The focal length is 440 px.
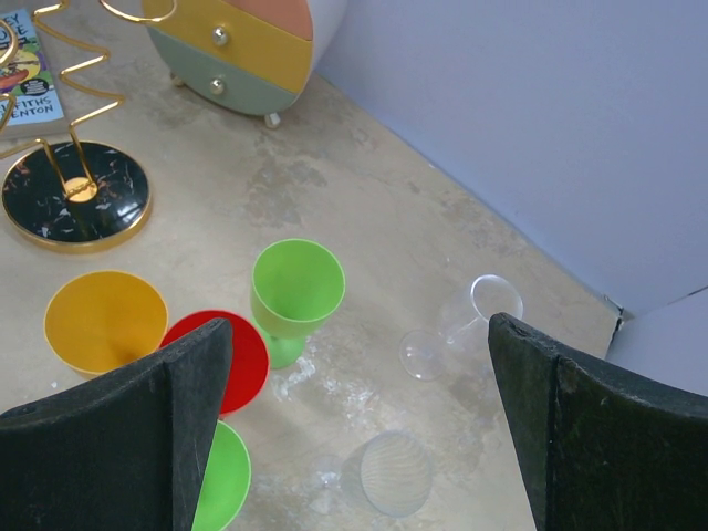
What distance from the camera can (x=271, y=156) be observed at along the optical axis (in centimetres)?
65.6

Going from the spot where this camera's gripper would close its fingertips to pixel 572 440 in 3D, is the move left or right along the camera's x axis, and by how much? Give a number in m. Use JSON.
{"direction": "right", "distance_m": 0.046}

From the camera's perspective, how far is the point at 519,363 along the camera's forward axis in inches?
4.73

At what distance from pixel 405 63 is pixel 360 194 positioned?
0.745ft

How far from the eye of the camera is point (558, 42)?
559 mm

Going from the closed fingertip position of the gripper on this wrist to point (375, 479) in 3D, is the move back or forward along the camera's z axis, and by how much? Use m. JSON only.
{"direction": "forward", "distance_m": 0.141}

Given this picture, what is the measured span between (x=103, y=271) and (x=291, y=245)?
0.155 m

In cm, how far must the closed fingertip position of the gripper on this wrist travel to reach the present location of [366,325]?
42.9

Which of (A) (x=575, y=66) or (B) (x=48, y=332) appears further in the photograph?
(A) (x=575, y=66)

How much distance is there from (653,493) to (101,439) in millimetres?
91

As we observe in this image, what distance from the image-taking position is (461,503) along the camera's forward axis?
506 mm

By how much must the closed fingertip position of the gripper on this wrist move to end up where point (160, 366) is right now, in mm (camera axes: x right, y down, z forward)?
(-45, 6, -51)

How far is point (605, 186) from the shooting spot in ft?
2.112

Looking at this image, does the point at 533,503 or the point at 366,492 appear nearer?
the point at 533,503

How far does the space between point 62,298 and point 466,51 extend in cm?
59.5

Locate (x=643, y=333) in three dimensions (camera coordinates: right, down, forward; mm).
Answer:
(459, 101, 699)

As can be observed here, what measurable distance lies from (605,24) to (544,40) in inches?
2.82

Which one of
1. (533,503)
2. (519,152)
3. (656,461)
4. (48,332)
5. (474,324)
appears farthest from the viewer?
(519,152)

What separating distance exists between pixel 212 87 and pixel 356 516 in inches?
22.76

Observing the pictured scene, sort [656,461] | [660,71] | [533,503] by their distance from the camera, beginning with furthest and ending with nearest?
[660,71] → [533,503] → [656,461]

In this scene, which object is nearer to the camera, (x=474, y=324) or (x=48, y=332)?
(x=48, y=332)

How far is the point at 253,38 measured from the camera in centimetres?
54.1

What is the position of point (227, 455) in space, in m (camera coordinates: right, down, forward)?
(-0.101, 0.138, 0.324)

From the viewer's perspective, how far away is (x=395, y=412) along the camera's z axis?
1.750 ft

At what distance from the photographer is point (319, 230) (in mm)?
620

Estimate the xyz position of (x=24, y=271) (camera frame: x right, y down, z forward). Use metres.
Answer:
(-0.373, 0.000, 0.475)

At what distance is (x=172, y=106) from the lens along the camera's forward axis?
64.2 cm
